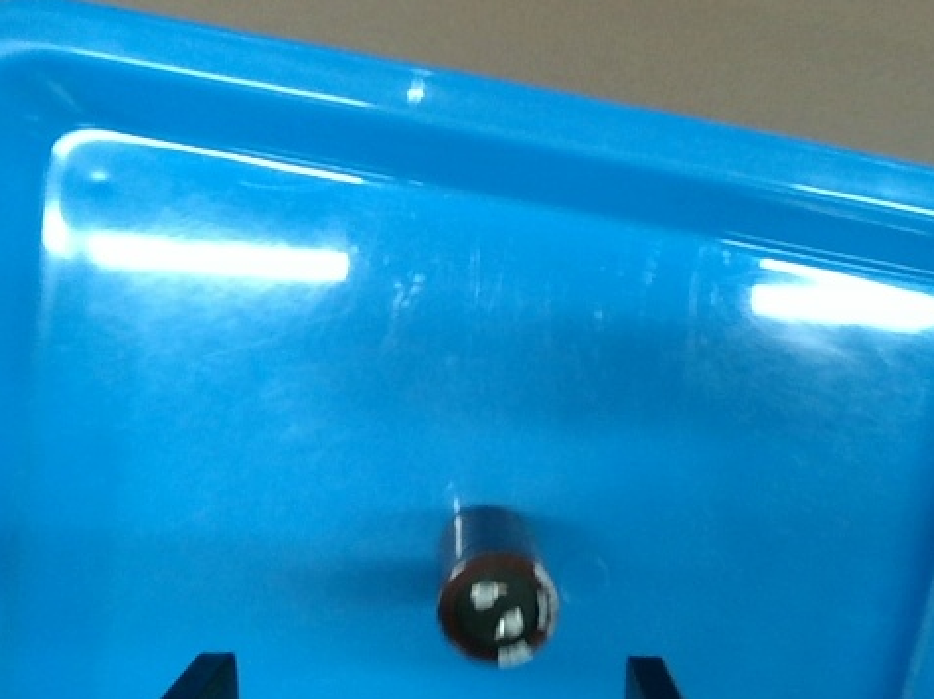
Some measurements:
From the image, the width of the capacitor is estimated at 2.7 centimetres.
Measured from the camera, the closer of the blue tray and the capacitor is the capacitor.
